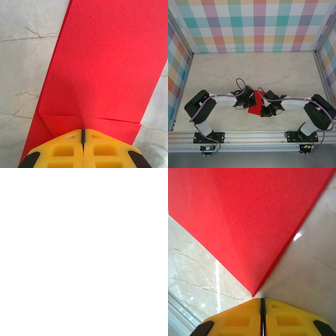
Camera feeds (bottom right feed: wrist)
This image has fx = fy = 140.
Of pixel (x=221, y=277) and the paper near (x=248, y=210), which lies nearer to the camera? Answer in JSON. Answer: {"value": "paper near (x=248, y=210)"}
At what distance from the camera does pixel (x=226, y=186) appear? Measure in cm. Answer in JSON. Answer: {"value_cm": 7.1}
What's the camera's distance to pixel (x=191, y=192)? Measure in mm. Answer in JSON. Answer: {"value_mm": 89}
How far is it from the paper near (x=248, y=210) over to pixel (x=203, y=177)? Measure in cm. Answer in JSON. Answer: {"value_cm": 3.3}
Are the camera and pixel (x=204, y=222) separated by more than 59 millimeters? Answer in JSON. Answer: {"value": true}
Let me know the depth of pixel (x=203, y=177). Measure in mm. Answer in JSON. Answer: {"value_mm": 78}
